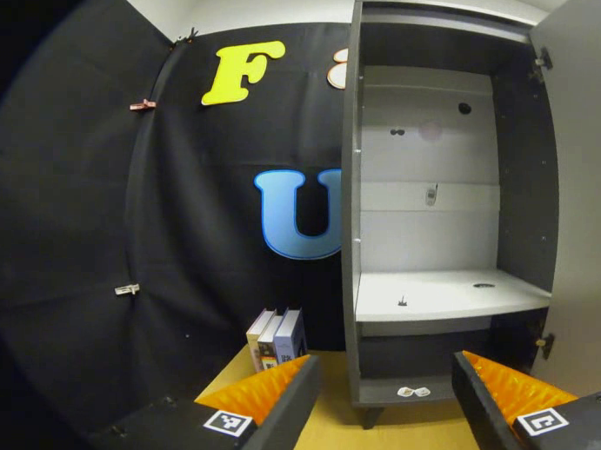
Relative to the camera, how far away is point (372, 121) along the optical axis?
0.622 metres

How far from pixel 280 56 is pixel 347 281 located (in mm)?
931

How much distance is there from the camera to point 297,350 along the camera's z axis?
51.8 cm

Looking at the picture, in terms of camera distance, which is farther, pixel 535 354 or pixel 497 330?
pixel 497 330

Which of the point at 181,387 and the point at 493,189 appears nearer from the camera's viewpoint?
the point at 493,189

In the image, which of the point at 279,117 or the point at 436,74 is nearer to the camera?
the point at 436,74

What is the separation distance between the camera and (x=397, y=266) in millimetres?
619

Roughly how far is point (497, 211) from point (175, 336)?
1.150 meters

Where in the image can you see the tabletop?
(413, 449)

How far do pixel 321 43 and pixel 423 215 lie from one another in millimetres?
813

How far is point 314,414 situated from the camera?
0.497m

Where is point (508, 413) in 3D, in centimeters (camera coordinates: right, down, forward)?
(6.8, 8.3, 5.8)

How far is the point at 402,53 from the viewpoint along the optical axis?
1.671 feet

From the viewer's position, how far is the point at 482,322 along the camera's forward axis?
0.563 meters

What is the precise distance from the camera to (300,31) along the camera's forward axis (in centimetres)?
84.7

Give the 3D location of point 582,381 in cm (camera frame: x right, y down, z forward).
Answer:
(36.7, 26.8, 17.2)

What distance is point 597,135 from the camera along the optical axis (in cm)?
18.6

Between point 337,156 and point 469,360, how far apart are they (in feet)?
2.489
